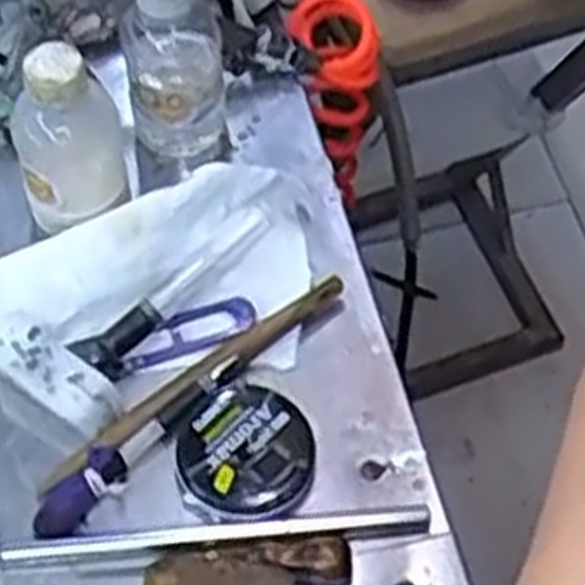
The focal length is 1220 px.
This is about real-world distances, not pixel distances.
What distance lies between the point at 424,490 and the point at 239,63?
29.6cm

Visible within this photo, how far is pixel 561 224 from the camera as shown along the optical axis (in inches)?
67.57

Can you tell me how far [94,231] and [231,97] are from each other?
157 millimetres

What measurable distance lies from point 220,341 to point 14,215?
0.168 m

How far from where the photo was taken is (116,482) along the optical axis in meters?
0.637

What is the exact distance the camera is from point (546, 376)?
1.569m

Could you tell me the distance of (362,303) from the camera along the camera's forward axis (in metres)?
0.699

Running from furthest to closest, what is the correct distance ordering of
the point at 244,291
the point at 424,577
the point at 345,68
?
the point at 345,68 > the point at 244,291 > the point at 424,577

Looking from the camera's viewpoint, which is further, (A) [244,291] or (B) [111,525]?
(A) [244,291]

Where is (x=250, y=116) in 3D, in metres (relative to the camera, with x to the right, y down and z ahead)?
(-0.027, -0.113, 0.785)

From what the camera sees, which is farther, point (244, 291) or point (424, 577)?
point (244, 291)

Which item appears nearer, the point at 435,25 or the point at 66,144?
the point at 66,144

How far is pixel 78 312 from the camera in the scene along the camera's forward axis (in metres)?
0.681

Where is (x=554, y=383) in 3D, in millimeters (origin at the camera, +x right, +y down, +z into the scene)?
(328, 113, 1566)

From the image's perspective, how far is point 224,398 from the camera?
2.152 feet

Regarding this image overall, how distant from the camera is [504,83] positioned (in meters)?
1.283

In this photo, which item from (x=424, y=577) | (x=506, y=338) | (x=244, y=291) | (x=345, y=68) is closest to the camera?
(x=424, y=577)

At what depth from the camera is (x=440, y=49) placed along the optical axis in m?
0.911

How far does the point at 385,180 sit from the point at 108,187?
0.891m

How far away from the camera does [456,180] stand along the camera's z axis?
1.613 m

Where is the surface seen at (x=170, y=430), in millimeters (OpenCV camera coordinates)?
(-65, 72, 648)

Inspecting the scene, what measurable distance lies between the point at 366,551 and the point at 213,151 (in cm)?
26.4

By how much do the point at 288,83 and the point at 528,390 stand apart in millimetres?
856
